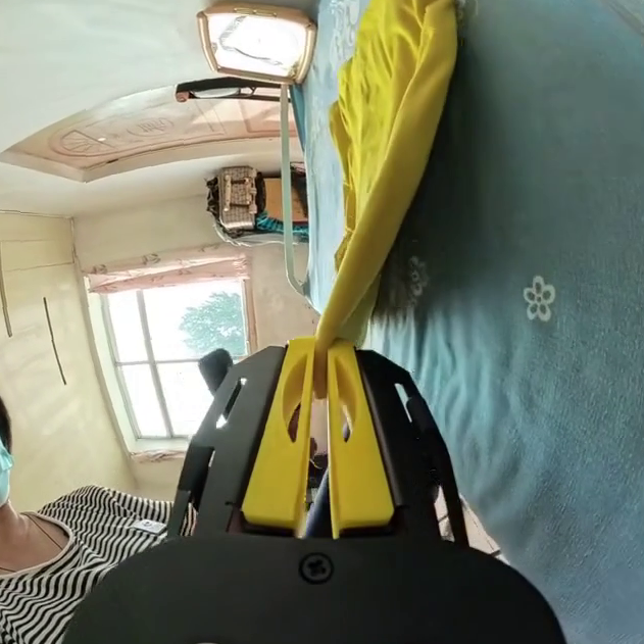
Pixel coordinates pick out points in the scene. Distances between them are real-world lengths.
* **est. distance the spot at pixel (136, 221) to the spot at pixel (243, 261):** 164 centimeters
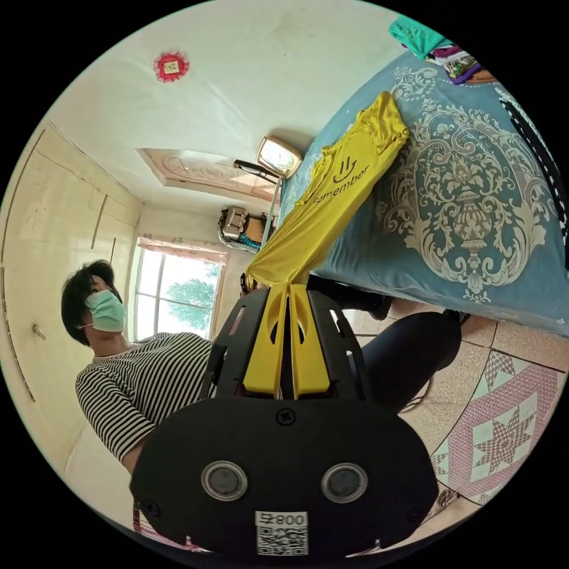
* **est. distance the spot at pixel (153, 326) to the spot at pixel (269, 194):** 476 centimeters
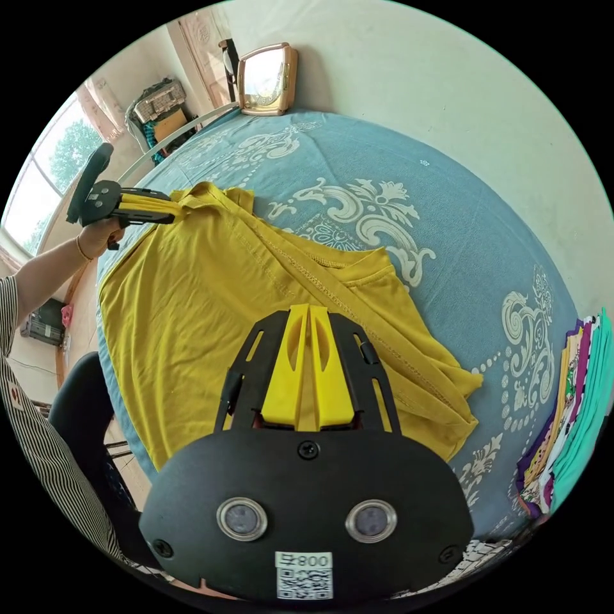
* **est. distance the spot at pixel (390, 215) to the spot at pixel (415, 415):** 33 centimeters
